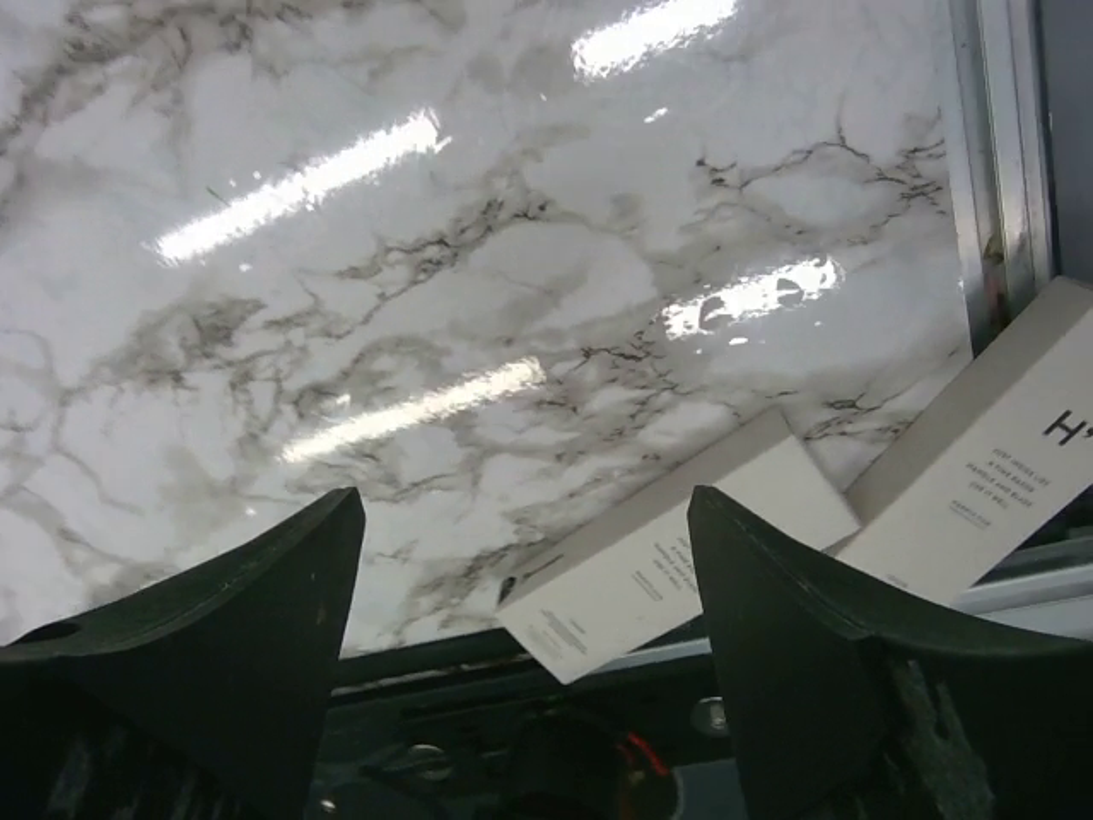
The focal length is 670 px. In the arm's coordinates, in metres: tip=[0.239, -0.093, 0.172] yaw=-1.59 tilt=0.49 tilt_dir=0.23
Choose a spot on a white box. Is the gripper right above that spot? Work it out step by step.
White box: pixel (996, 456)
Where the gripper would land: (584, 318)
Error right in the image ≈ 0.168 m
Error up in the image ≈ -0.044 m
Image right, in the arm's axes = (cos(yaw), sin(yaw)) = (cos(-1.59), sin(-1.59)) = (-0.019, -1.000)
Image up, in the arm's axes = (-sin(yaw), cos(yaw)) = (1.000, -0.019)
Move = error right × image right + error up × image up = 0.168 × (-0.019, -1.000) + (-0.044) × (1.000, -0.019) = (-0.047, -0.167) m
New position = tip + move = (0.239, -0.093) + (-0.047, -0.167) = (0.192, -0.260) m
Distance to move = √((-0.047)² + (-0.167)²) = 0.173 m
Lined up (within 0.02 m)? 0.173 ≥ 0.02, so no
